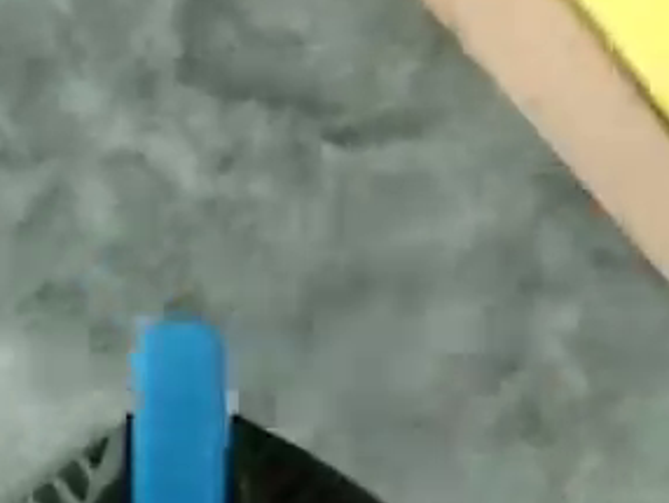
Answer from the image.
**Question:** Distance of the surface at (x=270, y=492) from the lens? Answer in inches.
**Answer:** around 4.4 in

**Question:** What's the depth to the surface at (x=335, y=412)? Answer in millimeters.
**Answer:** around 135 mm

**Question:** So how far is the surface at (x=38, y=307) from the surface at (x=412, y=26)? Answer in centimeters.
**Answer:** around 5.4 cm

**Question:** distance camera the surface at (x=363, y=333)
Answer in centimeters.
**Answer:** around 13.0 cm

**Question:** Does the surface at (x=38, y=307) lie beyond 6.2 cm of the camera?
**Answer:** yep

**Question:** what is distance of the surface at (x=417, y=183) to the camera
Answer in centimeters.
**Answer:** around 12.2 cm

